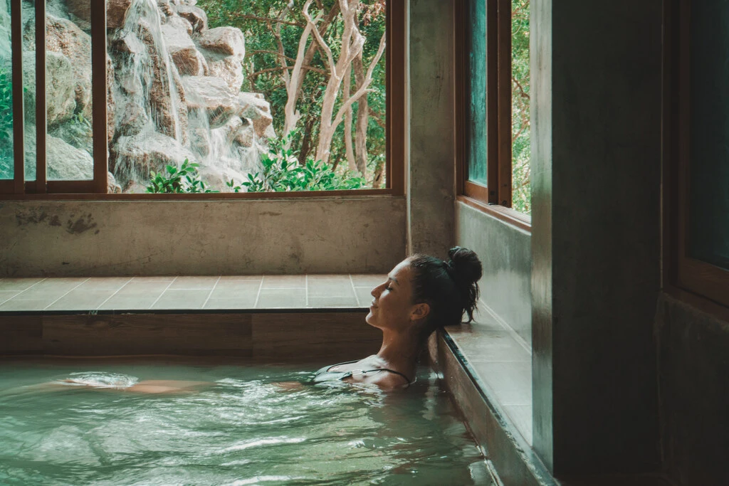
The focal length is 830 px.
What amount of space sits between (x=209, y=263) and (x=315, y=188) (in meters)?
1.03

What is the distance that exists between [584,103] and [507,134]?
7.33 feet

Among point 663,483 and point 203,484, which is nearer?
point 663,483

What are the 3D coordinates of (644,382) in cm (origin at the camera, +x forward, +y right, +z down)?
(214, 72, 36)

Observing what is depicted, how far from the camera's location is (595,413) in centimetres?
213

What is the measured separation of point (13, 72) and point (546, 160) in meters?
5.05

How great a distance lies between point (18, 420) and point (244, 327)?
1.49 m

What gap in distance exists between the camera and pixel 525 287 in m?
3.74

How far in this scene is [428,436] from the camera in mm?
3178

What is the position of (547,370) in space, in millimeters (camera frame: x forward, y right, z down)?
(2164, 474, 331)

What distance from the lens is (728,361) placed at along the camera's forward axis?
71.5 inches

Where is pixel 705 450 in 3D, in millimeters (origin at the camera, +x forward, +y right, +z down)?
(1927, 787, 481)

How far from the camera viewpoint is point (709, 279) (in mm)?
2002

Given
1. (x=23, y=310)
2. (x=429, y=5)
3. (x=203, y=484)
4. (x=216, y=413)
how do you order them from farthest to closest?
(x=429, y=5), (x=23, y=310), (x=216, y=413), (x=203, y=484)

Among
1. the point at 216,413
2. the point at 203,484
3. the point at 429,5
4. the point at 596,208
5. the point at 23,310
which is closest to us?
the point at 596,208

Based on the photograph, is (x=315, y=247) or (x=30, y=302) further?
(x=315, y=247)

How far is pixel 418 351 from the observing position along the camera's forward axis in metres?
3.74

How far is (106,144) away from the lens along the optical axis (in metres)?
6.14

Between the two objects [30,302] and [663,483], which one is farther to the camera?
[30,302]

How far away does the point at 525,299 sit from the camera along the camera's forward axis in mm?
3766

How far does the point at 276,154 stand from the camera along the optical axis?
6582 millimetres

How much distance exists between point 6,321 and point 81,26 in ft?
8.21

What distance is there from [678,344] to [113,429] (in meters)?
2.19
